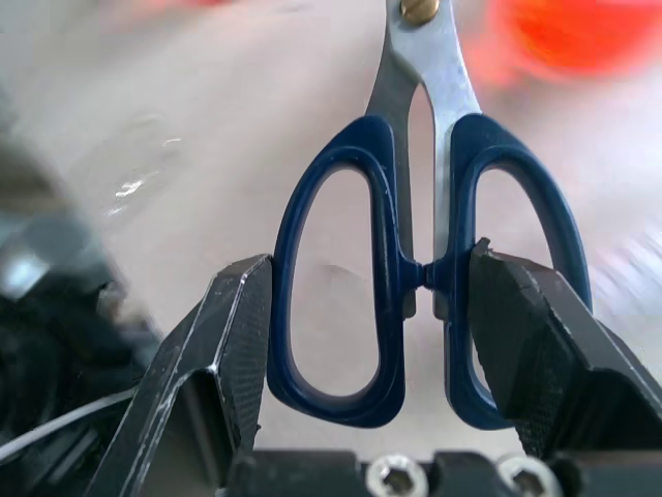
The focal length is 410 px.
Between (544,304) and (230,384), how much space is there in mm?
53

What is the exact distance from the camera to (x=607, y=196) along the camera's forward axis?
17.7 centimetres

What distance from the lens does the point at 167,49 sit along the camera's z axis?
0.243 meters

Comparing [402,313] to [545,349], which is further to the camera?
[402,313]

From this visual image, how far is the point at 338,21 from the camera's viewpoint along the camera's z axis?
225 millimetres

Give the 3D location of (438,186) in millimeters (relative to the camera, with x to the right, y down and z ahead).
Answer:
(27, -15, 98)

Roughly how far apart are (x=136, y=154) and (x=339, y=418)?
0.202m

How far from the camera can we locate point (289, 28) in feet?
0.755

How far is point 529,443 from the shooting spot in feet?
0.231

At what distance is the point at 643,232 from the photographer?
169mm

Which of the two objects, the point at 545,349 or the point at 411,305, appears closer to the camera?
the point at 545,349

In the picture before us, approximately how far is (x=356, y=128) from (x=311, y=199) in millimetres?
20

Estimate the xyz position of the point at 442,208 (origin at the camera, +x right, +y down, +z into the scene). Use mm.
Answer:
(27, -10, 97)

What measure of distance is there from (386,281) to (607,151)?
0.499ft

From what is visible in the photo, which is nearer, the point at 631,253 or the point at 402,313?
the point at 402,313

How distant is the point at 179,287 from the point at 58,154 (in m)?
0.119

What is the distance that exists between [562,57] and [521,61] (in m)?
0.018

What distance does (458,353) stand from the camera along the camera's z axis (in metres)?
0.092

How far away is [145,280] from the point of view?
0.713 feet

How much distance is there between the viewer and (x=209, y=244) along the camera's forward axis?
21.3 cm

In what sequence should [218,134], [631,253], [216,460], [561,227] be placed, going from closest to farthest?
[216,460]
[561,227]
[631,253]
[218,134]

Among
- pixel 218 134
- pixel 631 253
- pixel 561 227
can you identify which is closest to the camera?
pixel 561 227

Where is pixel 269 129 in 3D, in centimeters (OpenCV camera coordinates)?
(-3.1, -6.4, 22.0)
